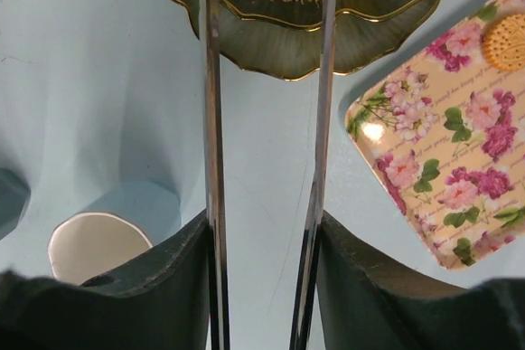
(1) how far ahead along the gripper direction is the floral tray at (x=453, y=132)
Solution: 0.161 m
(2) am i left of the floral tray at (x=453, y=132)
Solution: yep
